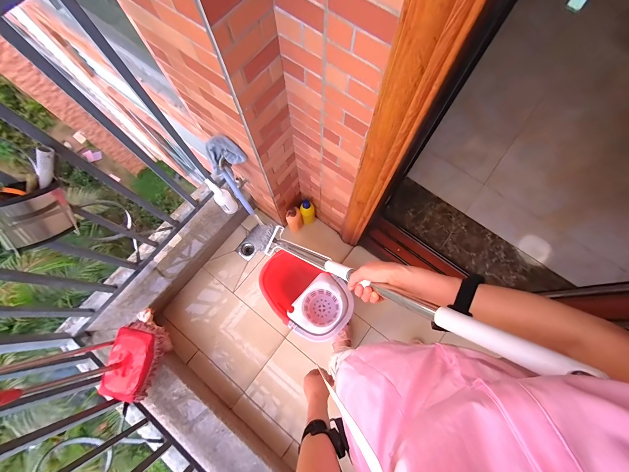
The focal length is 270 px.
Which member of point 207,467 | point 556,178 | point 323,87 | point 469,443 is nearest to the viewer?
point 469,443

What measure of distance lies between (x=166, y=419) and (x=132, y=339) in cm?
36.5

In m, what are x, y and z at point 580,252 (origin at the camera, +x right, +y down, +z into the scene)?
(1.379, 0.085, 1.410)

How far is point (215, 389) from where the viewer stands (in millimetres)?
1299

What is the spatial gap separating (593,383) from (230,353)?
252.8 centimetres

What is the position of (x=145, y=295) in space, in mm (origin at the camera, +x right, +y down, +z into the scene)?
(-783, 275, 1260)

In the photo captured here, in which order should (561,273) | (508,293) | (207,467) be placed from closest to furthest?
1. (508,293)
2. (207,467)
3. (561,273)

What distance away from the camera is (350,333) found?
1318 millimetres

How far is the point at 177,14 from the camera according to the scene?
0.485 meters

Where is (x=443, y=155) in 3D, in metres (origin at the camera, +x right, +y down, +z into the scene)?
(0.994, -0.624, 2.101)

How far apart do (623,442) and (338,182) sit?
90.7 cm

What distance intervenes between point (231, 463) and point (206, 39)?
137.9 cm

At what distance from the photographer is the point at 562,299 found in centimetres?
103.5

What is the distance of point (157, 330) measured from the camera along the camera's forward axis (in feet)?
3.699

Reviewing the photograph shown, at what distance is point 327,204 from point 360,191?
1.257 feet

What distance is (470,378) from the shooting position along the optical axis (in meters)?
0.297

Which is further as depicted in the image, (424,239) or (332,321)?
(424,239)

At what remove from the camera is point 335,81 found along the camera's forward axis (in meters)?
0.596

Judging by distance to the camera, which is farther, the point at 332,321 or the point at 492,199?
the point at 492,199

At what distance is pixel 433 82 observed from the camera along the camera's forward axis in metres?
0.443

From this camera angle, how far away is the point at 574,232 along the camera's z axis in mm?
1427

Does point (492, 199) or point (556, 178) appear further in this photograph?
point (556, 178)
